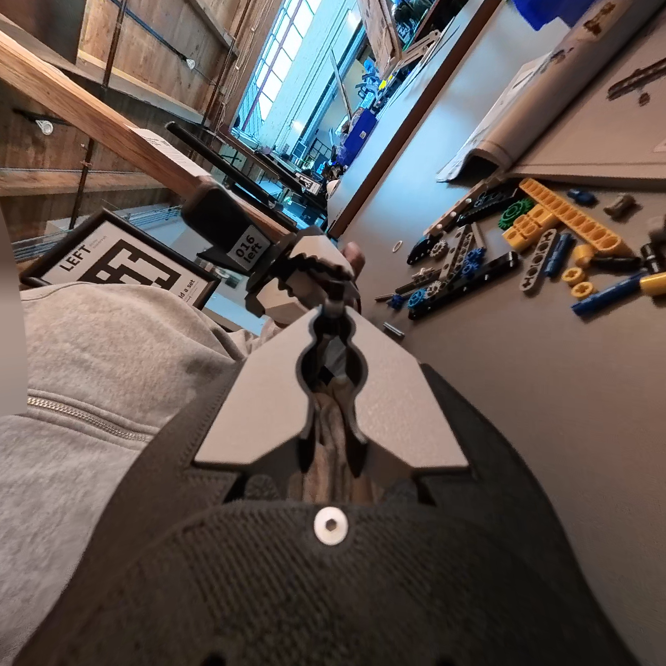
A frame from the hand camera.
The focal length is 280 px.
Operator: Next, the distance between point (559, 643) and point (187, 114). Measure in centimetres. No need to be exact.
Robot: About 591 centimeters
Operator: Which is farther away in this picture, point (350, 261) or point (128, 29)?
Robot: Point (128, 29)
Operator: Does point (559, 643) lie beyond 2 centimeters of the camera? Return a boolean.
Robot: True
